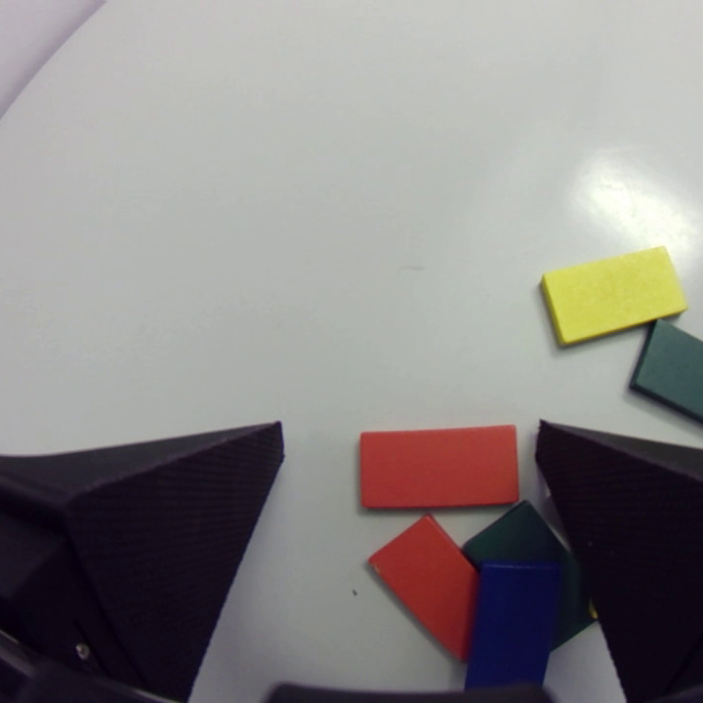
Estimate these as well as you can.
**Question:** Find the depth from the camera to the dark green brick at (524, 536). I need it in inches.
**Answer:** 4.1 inches

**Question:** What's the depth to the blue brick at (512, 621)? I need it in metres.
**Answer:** 0.091 metres

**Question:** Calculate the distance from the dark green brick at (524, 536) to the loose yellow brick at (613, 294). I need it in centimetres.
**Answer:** 7.1 centimetres

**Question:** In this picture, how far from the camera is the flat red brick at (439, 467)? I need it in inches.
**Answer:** 4.4 inches

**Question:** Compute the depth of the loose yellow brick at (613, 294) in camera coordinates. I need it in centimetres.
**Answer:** 11.6 centimetres

